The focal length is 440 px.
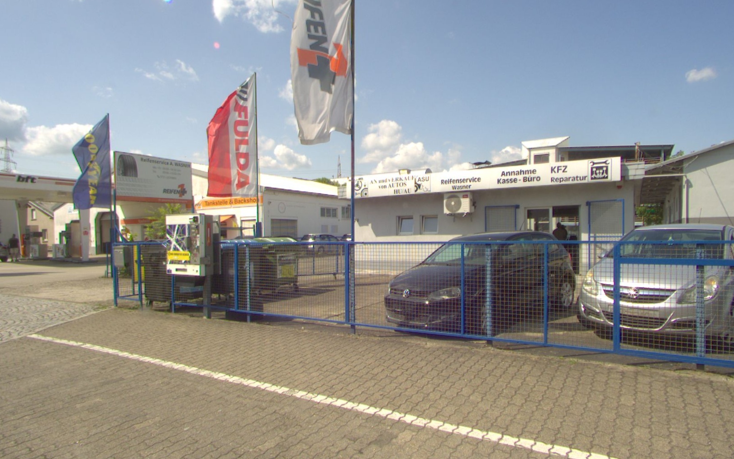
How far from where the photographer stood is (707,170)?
27190 mm

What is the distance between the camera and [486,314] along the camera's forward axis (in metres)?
6.24

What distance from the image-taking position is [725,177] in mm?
26753

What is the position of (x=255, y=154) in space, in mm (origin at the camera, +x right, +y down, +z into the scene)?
(-3284, -2126, 13183)

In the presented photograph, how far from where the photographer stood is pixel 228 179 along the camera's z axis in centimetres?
1276

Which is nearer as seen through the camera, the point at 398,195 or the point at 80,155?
the point at 398,195

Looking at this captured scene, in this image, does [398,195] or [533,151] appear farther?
[533,151]

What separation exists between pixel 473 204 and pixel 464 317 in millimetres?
9844

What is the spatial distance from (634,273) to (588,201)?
27.8ft

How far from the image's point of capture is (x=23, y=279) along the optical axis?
16546 millimetres

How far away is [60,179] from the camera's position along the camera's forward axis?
26.7 metres

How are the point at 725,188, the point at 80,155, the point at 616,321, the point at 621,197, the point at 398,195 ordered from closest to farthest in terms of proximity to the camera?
the point at 616,321
the point at 621,197
the point at 398,195
the point at 80,155
the point at 725,188

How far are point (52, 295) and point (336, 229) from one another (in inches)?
1039

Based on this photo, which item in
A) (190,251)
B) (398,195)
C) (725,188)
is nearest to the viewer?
(190,251)

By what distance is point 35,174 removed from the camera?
25663mm

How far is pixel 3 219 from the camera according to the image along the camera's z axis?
49905 millimetres

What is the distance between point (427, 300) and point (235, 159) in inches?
354

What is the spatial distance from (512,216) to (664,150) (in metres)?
69.4

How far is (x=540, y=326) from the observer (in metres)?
6.66

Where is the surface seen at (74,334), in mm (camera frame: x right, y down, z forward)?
(-4522, 1558, 6848)

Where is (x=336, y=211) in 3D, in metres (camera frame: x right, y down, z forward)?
(-2.62, -1.48, 37.46)

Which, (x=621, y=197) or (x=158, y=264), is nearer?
(x=158, y=264)

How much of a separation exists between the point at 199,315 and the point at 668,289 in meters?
7.60
